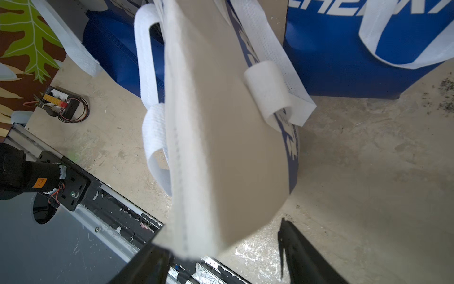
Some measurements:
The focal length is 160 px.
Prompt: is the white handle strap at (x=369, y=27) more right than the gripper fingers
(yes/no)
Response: yes

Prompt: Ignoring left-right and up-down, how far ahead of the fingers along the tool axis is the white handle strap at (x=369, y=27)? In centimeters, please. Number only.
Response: 12

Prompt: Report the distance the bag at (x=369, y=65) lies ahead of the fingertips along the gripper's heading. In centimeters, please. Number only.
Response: 15

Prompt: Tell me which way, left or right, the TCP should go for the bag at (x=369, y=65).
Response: right

